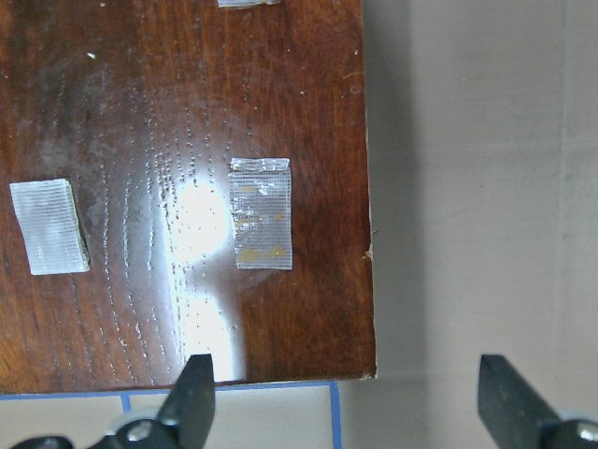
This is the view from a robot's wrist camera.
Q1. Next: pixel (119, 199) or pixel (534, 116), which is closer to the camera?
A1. pixel (119, 199)

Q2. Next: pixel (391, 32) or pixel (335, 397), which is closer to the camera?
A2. pixel (391, 32)

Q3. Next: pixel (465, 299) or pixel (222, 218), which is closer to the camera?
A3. pixel (222, 218)

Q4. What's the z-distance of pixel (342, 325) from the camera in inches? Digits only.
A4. 9.5

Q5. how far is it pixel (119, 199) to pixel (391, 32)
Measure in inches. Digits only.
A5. 11.3

